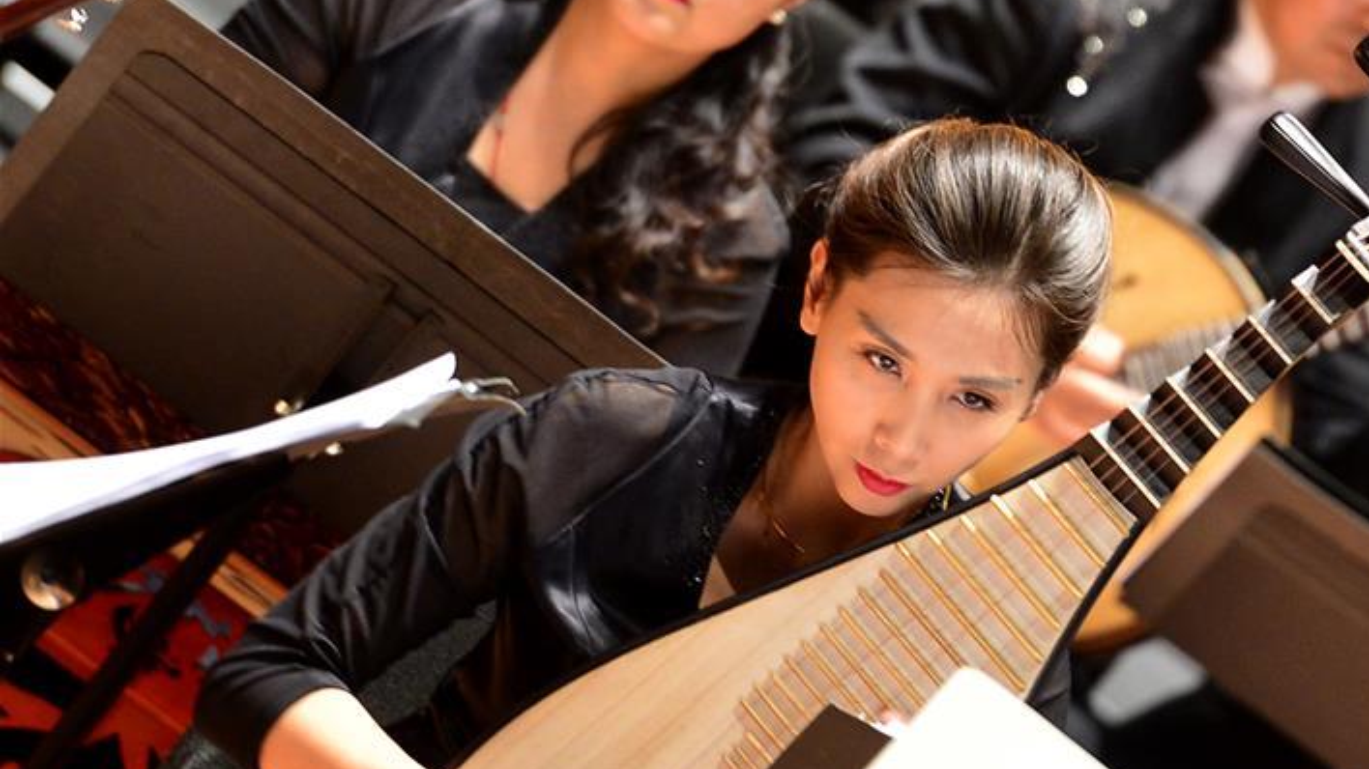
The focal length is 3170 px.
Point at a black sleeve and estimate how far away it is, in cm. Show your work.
Location: (439, 549)
Edge pixels: (203, 731), (691, 375)
Apparent span = sqrt((691 - 203)^2 + (731 - 375)^2) = 604 px
Physical span ≈ 34.2 cm
Distance from the camera = focal length * physical span / apparent span = 3170 * 34.2 / 604 = 179.5 cm
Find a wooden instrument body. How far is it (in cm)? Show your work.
Location: (1157, 341)
Edge pixels: (1095, 650), (1188, 221)
Apparent span = sqrt((1188 - 1095)^2 + (650 - 221)^2) = 439 px
Physical span ≈ 35.0 cm
Distance from the camera = focal length * physical span / apparent span = 3170 * 35.0 / 439 = 252.7 cm
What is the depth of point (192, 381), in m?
2.006
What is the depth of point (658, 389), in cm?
181.9
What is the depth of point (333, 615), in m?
1.792
